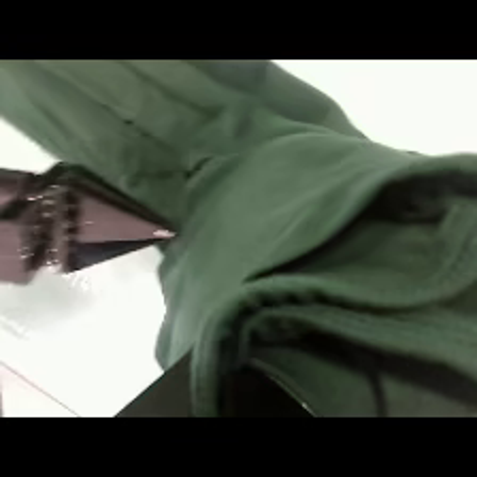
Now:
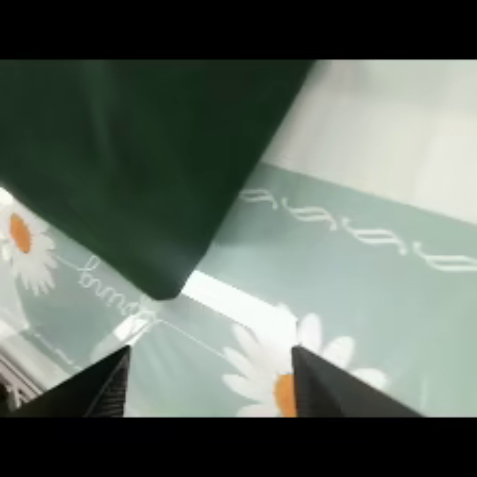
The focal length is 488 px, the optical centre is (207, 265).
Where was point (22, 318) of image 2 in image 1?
out of view
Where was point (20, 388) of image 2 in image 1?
out of view
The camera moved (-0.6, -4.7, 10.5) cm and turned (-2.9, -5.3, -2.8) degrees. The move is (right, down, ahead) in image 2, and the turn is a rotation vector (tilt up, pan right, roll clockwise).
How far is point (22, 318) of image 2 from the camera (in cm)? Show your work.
Same point in image 1: out of view, so can't triangulate
Depth by eye ~ 56.0 cm
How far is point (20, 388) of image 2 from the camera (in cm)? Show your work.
Same point in image 1: out of view, so can't triangulate
Depth by eye ~ 61.6 cm
